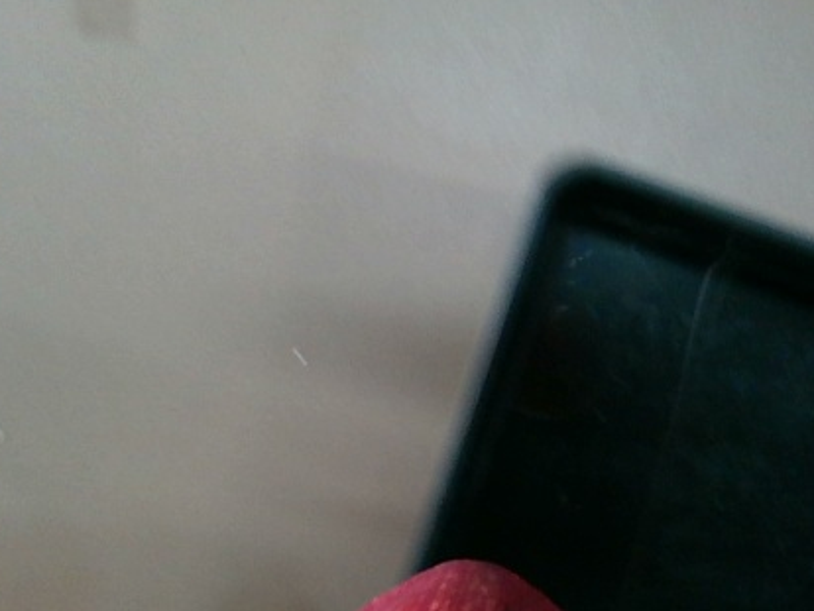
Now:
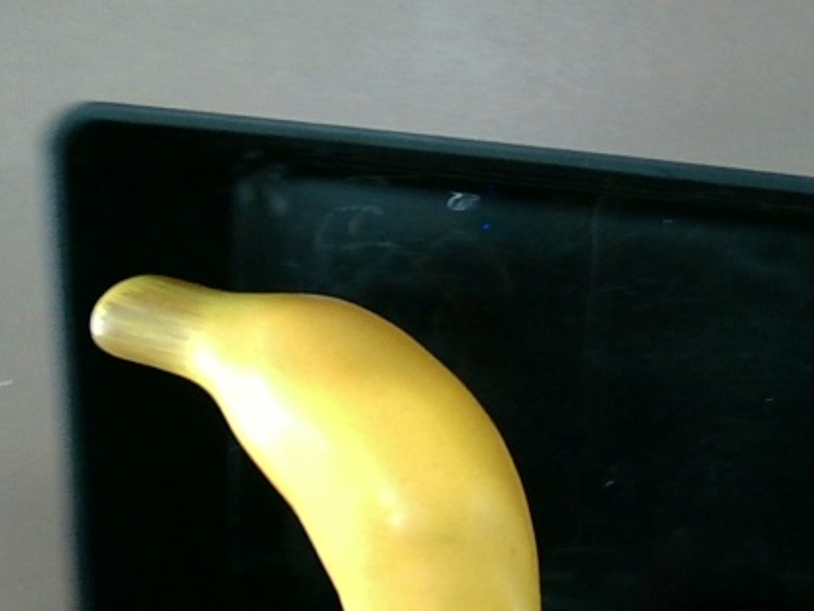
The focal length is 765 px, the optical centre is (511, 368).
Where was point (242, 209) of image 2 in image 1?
[562, 264]
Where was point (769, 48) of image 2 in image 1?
out of view
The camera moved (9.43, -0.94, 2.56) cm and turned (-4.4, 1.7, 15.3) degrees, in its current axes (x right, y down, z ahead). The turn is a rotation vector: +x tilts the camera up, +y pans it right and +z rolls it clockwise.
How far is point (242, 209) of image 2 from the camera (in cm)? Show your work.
Match in image 1: (562, 264)
Lens distortion: small
With the camera's turn undone = (562, 264) rotated by (4.4, -1.7, -15.3) degrees = (503, 197)
Disparity in x = 503 − 242 = 261 px
Pixels from centre = 503 − 511 = -8 px
Depth = (focal length × move right − pixels from centre × move ahead) ÷ disparity = (765 × 9.43 − (-8) × 2.56) ÷ 261 = (7213.95 − (-20.48)) ÷ 261 = 7234.43 ÷ 261 = 27.7 cm
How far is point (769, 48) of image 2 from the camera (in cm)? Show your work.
Match in image 1: out of view, so can't triangulate
Depth ≈ 26.5 cm
